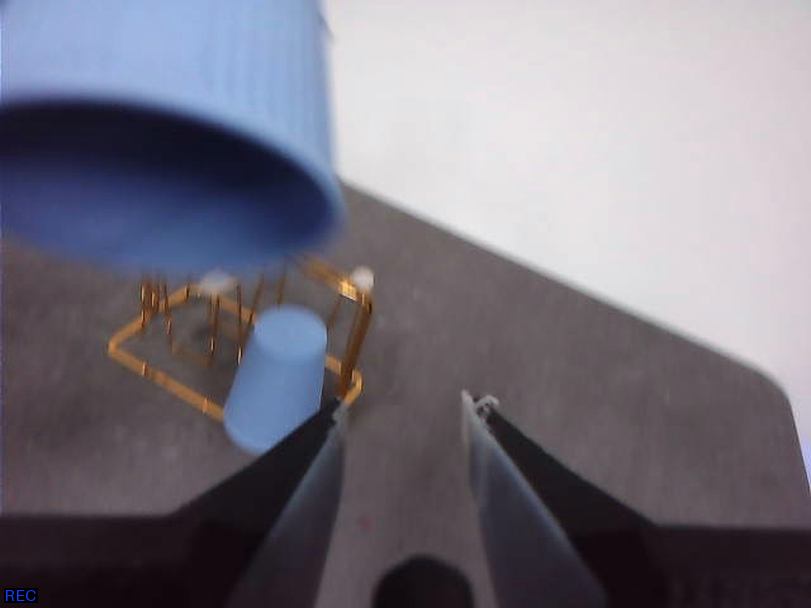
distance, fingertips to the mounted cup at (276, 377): 31.7 cm
